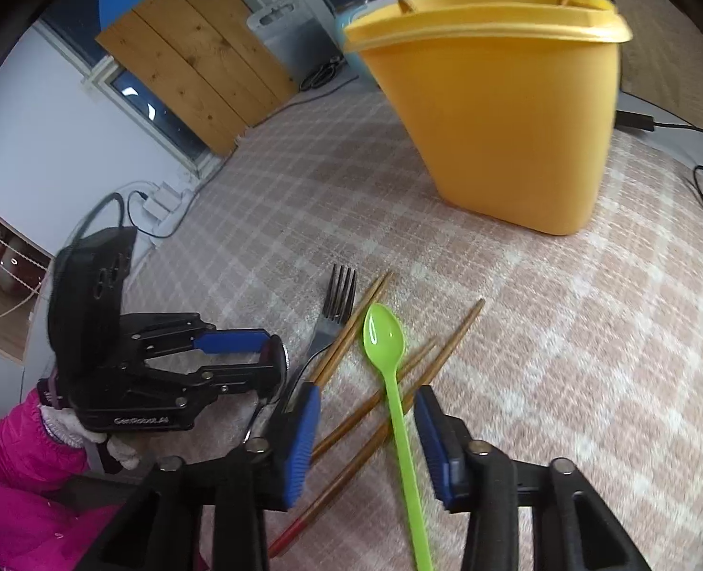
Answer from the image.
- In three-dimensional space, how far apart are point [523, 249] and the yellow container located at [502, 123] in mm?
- My estimate is 86 mm.
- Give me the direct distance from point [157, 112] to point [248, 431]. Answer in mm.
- ~613 mm
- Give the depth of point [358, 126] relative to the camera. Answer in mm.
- Point [358, 126] sits about 329 mm away.
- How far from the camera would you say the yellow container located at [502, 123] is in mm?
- Maybe 106 mm.
